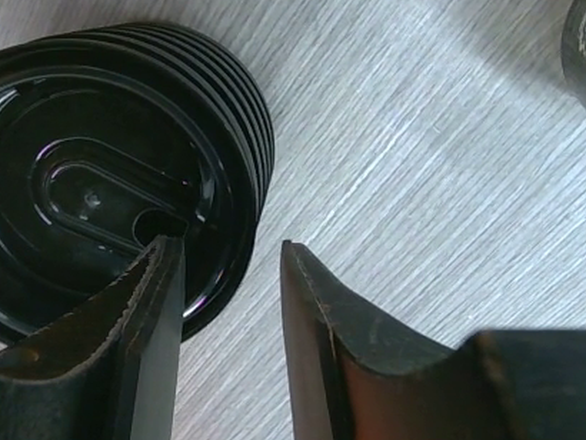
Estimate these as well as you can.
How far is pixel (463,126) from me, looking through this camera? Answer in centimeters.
about 21.5 cm
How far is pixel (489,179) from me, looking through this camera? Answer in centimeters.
about 22.5 cm
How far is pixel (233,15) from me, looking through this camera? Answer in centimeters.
about 19.8 cm
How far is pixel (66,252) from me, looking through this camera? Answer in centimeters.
about 15.7 cm
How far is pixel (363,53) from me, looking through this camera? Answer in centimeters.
about 20.3 cm
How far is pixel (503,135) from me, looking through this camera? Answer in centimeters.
about 21.6 cm
